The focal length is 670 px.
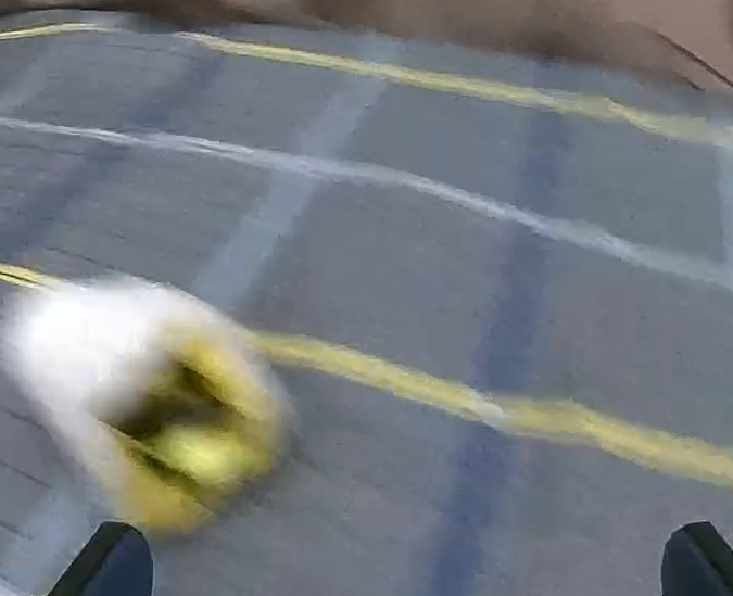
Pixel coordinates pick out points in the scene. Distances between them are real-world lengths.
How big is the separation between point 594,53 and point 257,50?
20.5 cm

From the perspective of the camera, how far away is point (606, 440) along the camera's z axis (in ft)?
0.643

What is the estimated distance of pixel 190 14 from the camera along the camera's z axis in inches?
16.33

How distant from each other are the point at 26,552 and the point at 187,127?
233 mm

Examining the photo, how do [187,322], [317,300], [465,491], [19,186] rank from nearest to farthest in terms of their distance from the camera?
[187,322]
[465,491]
[317,300]
[19,186]

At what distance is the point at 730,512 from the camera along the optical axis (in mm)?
176

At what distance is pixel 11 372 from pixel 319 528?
12.0 centimetres

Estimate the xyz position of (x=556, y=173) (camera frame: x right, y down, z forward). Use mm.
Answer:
(90, -61, 309)

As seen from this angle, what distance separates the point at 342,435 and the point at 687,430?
0.371 ft

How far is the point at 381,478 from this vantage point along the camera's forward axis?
18.2 centimetres

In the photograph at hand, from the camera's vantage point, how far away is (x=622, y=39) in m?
0.363

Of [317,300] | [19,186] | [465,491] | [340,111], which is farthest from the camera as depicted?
[340,111]

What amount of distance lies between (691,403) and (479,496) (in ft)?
0.289

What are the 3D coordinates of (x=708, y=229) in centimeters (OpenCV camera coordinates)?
(15.8, -3.4, 28.2)

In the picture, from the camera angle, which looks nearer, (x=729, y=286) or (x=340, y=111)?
(x=729, y=286)

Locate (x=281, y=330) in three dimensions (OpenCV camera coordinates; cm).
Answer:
(-2.9, 1.1, 22.6)

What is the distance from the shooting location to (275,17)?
404 mm

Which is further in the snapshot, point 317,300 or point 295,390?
point 317,300

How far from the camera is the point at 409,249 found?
0.261 meters

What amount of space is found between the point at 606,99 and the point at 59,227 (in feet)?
0.962

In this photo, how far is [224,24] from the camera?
41.2cm

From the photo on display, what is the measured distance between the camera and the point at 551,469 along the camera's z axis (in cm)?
18.7

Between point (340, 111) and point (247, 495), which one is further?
point (340, 111)
